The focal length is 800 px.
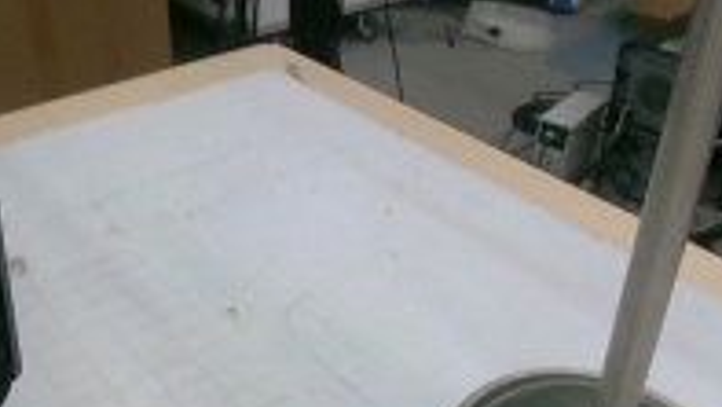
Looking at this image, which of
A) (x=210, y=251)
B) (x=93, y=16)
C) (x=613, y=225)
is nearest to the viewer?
(x=210, y=251)

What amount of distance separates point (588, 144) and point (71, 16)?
1.306 meters

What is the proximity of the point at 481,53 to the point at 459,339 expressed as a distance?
2191mm

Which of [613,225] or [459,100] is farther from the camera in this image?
[459,100]

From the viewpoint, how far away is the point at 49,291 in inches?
19.44

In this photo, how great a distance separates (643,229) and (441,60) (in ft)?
7.353

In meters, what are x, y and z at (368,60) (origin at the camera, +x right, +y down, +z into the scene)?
(0.018, -0.447, 2.494)

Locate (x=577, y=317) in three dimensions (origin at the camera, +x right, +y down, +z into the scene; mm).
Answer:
(130, 69, 495)

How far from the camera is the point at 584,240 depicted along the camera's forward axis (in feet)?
1.864

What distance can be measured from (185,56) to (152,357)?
1.950 meters

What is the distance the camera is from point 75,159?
637 millimetres

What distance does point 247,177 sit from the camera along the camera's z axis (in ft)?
2.047

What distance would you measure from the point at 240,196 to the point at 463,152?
19.4 centimetres

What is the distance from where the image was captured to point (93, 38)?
2036mm

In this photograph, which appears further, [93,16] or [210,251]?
[93,16]

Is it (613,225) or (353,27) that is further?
(353,27)

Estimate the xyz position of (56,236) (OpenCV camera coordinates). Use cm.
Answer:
(-21.4, 2.3, 54.6)

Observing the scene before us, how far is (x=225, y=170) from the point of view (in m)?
0.630

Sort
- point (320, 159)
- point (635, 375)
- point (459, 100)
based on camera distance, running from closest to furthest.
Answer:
point (635, 375) → point (320, 159) → point (459, 100)

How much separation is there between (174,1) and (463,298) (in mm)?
2188

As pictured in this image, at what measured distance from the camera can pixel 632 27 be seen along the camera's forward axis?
275.3 centimetres

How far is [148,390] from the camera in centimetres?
42.7

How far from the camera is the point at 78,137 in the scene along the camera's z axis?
670 mm
